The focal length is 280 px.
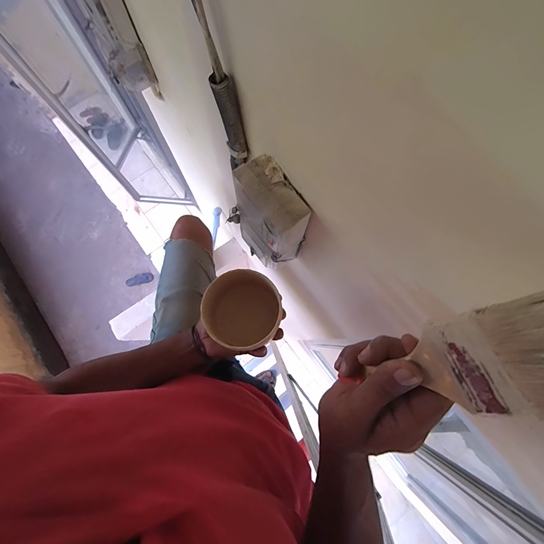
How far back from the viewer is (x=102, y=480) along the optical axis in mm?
185

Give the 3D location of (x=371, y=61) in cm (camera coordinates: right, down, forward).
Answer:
(16.5, -35.0, 46.3)

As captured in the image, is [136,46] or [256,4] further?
[136,46]

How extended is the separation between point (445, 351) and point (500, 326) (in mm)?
40

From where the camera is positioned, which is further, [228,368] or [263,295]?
[228,368]

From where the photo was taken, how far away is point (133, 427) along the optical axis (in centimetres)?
24.3

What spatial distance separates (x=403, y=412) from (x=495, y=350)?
0.288 ft

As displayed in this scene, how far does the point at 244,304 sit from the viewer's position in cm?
45.8

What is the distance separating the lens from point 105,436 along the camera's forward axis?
220 millimetres

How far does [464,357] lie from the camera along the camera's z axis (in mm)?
171

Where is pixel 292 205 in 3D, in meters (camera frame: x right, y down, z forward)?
(0.028, -0.090, 0.379)

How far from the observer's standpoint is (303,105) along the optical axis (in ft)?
1.549

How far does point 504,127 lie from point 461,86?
106mm

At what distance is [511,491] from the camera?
1.914 ft

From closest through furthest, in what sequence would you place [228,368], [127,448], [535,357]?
[535,357], [127,448], [228,368]

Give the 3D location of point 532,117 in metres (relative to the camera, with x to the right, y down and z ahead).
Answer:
(0.443, -0.263, 0.473)

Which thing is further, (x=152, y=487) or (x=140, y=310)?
(x=140, y=310)

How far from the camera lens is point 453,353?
0.578 feet

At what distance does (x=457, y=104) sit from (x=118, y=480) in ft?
2.304

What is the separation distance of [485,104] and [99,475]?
2.382ft

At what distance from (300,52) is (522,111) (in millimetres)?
395

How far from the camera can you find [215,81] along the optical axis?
13.26 inches

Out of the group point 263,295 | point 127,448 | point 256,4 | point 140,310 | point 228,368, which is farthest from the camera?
point 140,310
